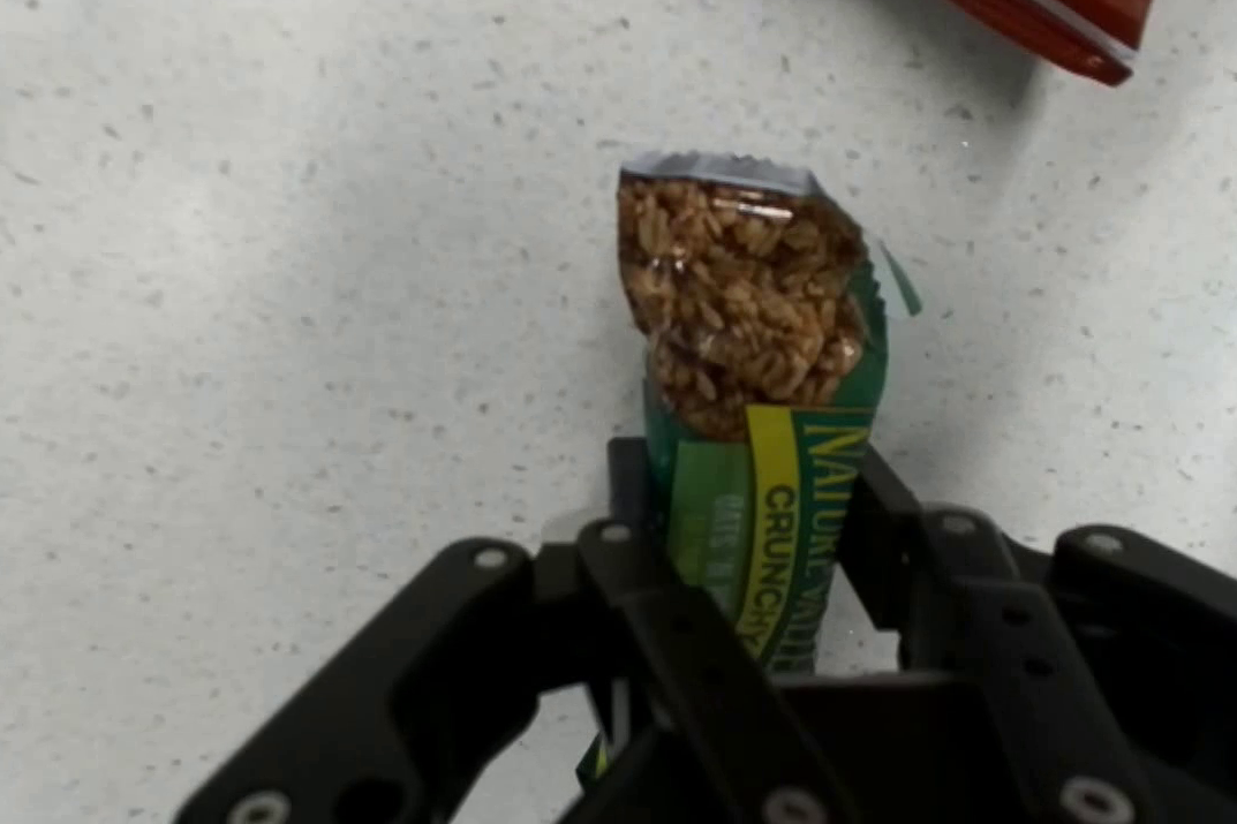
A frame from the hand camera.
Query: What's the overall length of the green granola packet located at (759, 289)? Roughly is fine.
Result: Looks like 8 cm.
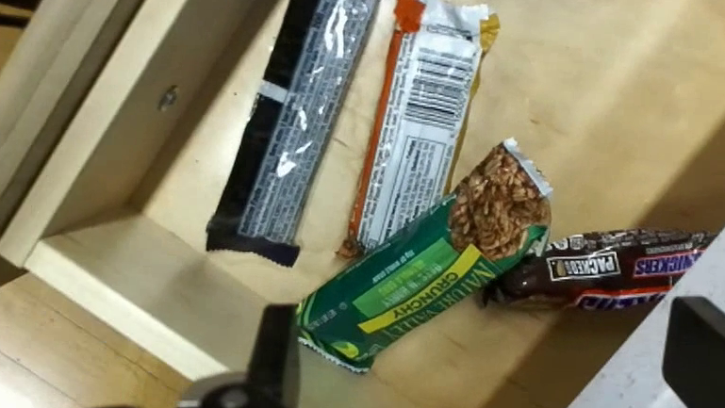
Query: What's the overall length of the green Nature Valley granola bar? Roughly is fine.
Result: Looks like 13 cm.
